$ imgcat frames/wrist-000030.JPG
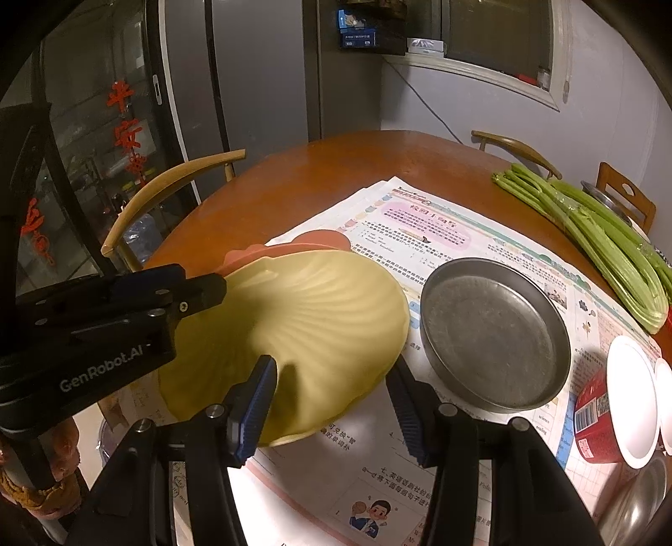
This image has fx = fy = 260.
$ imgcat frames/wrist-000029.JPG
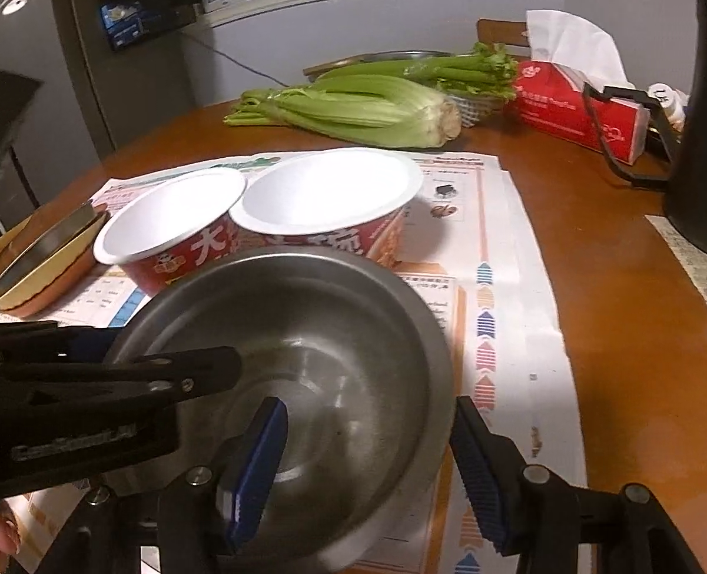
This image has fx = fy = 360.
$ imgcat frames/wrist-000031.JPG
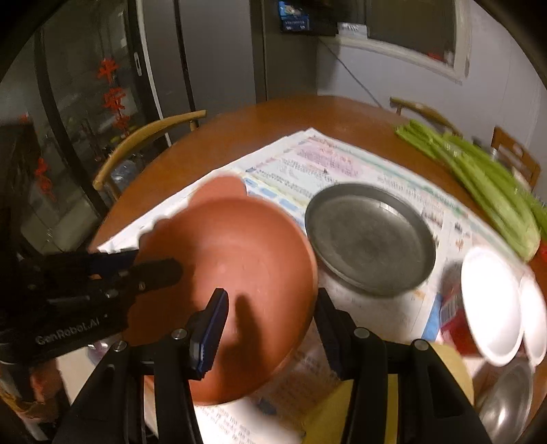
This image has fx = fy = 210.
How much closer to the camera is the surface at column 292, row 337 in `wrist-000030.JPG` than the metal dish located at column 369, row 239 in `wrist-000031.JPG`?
5.3 centimeters
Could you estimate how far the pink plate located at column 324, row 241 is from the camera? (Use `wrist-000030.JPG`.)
20.4 centimeters
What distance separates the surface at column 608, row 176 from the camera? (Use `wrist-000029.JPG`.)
28.5 centimeters
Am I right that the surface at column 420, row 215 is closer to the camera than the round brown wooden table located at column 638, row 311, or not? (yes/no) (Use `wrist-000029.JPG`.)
no
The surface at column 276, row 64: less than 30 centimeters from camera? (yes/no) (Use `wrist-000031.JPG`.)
no
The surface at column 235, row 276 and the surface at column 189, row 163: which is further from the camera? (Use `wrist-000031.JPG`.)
the surface at column 189, row 163
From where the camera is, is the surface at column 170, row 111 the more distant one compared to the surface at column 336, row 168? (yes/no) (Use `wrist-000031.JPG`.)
yes
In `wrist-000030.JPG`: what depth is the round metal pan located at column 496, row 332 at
17.5 centimeters
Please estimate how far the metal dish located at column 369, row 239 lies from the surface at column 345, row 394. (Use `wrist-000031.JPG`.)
14.7 centimeters
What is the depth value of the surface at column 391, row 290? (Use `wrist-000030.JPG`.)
14.3 centimeters
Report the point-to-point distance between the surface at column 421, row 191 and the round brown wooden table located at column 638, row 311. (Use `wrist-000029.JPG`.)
18.2 centimeters
